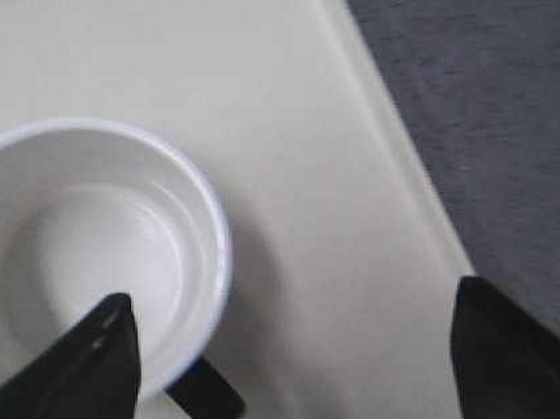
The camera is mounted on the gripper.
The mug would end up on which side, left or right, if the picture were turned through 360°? left
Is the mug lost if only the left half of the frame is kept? no
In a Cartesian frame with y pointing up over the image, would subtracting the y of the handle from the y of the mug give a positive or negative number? positive
